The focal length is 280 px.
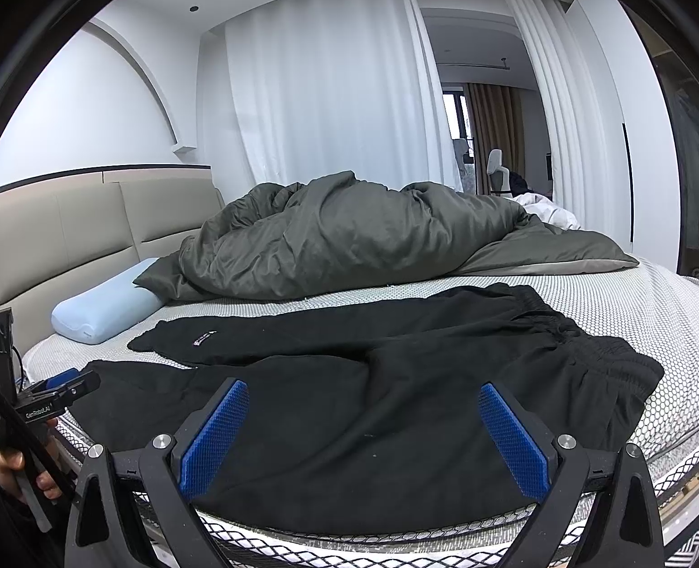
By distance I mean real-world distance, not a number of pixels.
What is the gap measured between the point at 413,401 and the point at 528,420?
0.581 ft

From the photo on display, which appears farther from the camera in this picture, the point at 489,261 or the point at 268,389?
the point at 489,261

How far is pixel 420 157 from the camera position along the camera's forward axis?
1.933 metres

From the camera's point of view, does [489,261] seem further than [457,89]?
No

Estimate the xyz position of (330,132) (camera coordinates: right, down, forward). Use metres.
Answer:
(-0.162, -1.192, 1.946)

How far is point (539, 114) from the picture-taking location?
293.1 centimetres

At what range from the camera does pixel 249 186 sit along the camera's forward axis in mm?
2161

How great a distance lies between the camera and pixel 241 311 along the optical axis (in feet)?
2.384

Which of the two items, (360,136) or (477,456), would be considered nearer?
(477,456)

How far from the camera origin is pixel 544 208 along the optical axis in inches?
44.23

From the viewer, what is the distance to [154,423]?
0.257 meters

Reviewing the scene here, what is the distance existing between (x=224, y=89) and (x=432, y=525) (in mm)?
2795

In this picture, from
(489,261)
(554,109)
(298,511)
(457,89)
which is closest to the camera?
(298,511)

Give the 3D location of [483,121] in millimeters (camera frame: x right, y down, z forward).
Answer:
(2081, -2647, 3507)

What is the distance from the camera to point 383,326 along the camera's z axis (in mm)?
472

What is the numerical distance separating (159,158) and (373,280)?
76.97 inches

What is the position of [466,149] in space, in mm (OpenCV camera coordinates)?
(1737, -2080, 3608)

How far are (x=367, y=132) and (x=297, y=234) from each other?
1.566 metres

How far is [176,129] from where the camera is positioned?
1645 mm

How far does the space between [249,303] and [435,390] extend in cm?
66.3

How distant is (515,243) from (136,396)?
3.045 feet

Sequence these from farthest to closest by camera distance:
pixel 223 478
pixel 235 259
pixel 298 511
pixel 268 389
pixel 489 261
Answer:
pixel 235 259, pixel 489 261, pixel 268 389, pixel 223 478, pixel 298 511

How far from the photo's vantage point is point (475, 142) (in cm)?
363.6
